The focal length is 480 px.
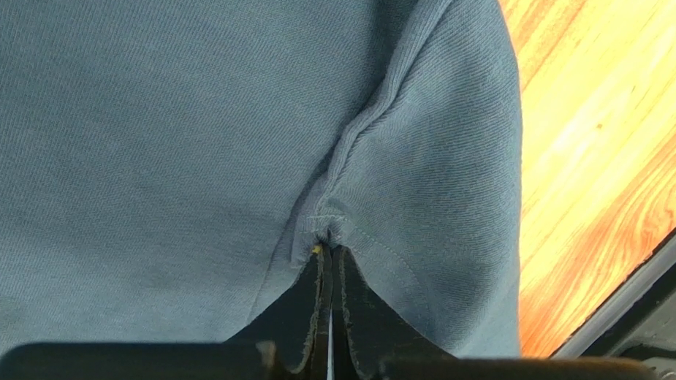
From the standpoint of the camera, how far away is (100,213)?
5.00 inches

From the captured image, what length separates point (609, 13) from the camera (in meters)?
0.135

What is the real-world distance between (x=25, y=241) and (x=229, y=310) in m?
0.065

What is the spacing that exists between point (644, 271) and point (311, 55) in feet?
0.650

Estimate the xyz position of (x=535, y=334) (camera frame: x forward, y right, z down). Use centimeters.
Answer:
(22.8, 9.6, 7.0)

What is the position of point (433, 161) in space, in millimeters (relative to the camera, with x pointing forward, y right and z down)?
(142, 28, -9)

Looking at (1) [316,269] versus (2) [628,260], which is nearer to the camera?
(1) [316,269]

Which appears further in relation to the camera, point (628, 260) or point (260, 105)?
point (628, 260)

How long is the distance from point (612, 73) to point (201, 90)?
0.123 meters

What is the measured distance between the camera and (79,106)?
110 millimetres

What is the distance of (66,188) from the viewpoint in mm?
121

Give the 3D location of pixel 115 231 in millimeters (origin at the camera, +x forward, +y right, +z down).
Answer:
(132, -62, 12)

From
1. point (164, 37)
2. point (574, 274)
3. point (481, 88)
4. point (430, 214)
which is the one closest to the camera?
point (164, 37)

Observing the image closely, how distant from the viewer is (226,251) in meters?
0.147

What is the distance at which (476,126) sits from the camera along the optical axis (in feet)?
0.440

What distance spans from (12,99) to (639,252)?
0.780 ft

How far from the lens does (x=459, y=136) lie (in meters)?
0.136

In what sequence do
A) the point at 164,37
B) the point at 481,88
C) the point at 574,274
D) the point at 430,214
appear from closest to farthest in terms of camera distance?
1. the point at 164,37
2. the point at 481,88
3. the point at 430,214
4. the point at 574,274

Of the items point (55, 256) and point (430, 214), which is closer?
point (55, 256)

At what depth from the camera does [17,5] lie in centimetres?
9.5

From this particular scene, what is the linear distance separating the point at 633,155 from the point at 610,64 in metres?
0.044

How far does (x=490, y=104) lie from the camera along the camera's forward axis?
131 millimetres

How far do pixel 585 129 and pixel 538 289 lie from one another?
79 mm
